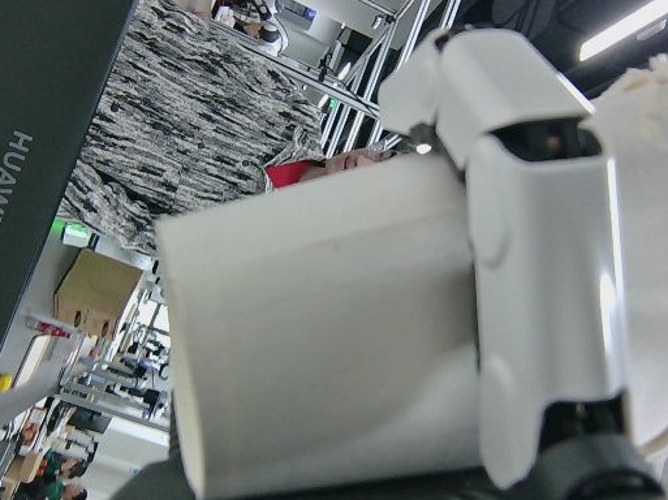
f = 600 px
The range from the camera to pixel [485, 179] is 8.4 cm.
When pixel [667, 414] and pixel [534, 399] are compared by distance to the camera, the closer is pixel [534, 399].
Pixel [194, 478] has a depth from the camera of 9.9 cm.
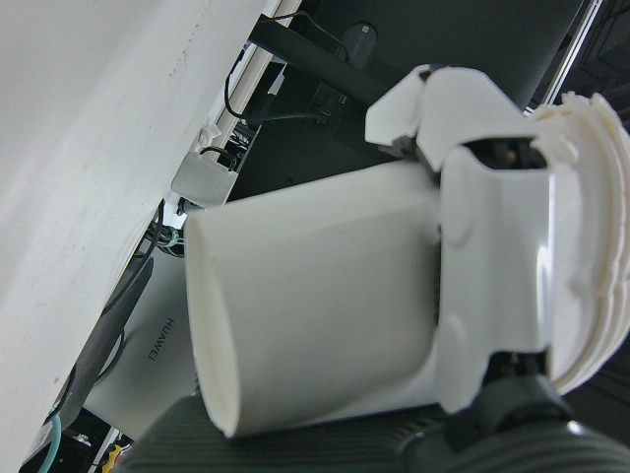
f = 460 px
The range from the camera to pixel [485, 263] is 9.3 cm.
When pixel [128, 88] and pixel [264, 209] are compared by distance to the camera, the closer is pixel [264, 209].
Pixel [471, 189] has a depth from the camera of 9.3 cm.
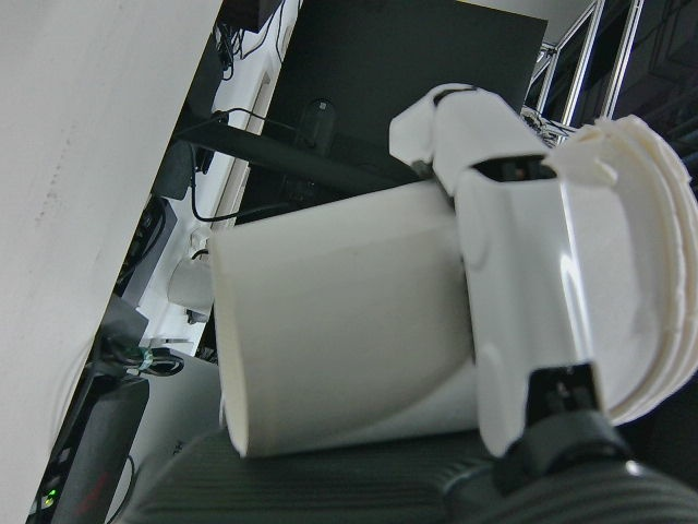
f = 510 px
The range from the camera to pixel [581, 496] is 6.9 cm.
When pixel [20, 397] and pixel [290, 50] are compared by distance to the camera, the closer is pixel [20, 397].
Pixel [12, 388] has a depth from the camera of 34.1 cm.
